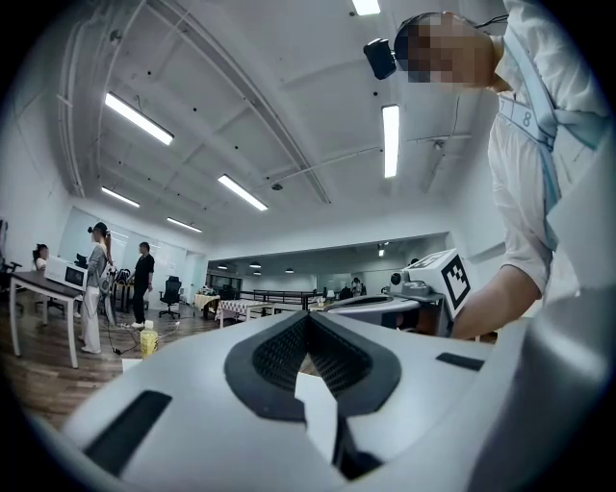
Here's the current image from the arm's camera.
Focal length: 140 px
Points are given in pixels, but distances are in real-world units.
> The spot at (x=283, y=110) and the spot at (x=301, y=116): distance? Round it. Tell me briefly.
Around 0.3 m.
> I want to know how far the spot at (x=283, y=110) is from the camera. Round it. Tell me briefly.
I'd say 1.7 m.
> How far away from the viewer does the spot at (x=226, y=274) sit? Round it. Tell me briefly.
Approximately 5.2 m.
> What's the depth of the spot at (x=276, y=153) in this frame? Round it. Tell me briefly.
Roughly 2.6 m.
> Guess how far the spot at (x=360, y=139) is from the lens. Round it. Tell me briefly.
Roughly 2.1 m.
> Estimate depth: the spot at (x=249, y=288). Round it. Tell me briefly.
It's 5.3 m away.
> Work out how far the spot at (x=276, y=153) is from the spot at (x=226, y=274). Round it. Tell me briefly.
~4.7 m
